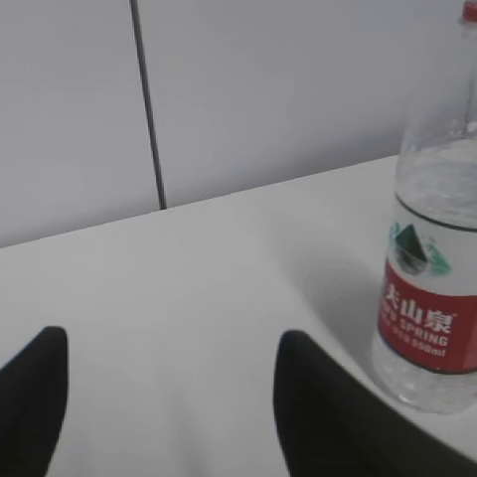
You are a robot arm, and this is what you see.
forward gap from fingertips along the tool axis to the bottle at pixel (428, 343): 10.8 centimetres
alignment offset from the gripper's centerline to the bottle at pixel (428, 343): right 12.8 centimetres and down 7.2 centimetres
